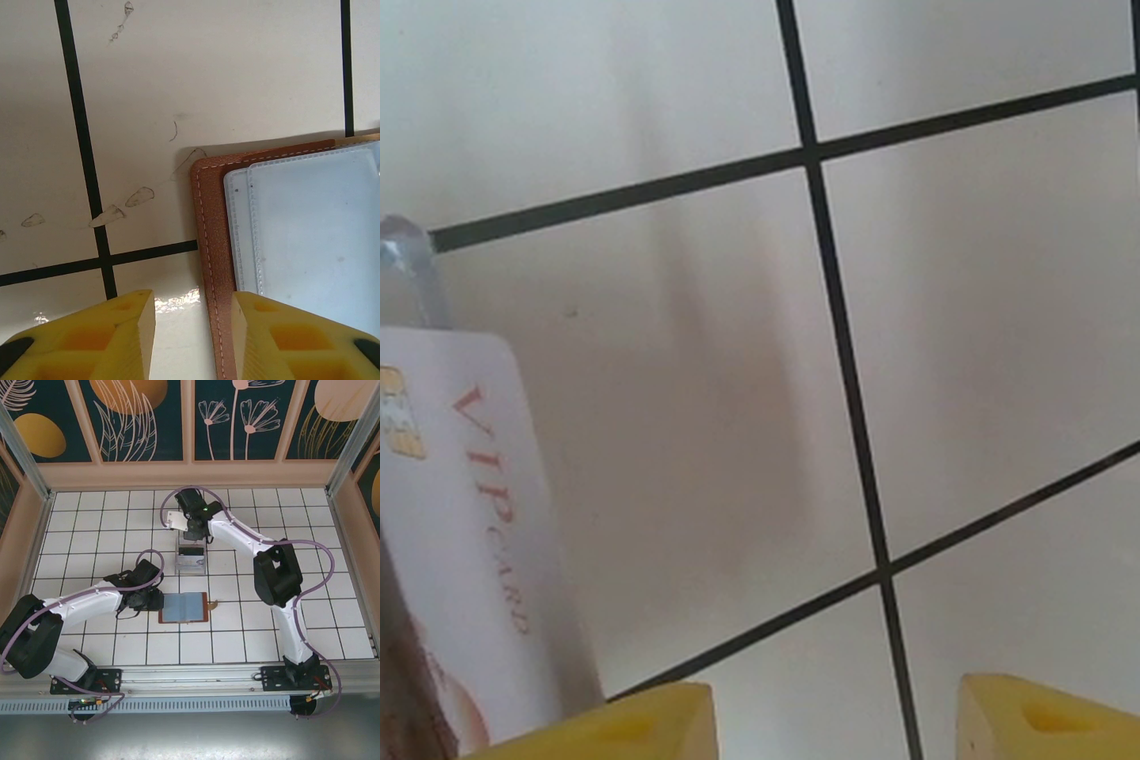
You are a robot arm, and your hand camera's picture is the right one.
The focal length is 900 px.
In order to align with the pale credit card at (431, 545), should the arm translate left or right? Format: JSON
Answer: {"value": "left"}
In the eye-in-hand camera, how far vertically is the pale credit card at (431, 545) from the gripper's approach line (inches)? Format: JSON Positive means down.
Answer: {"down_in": -0.3}
